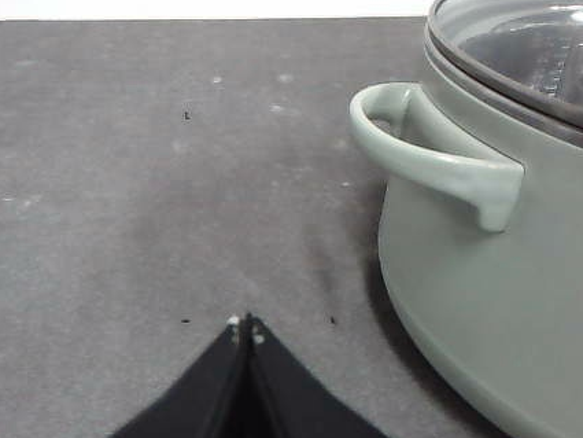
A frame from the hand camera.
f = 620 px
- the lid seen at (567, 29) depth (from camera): 32.7cm
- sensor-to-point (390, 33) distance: 70.5cm
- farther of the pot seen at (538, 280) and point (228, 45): Point (228, 45)
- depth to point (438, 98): 23.1cm
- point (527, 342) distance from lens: 21.3cm
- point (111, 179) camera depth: 41.2cm
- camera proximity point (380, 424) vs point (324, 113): Point (380, 424)
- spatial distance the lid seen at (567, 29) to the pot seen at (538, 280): 18.0cm
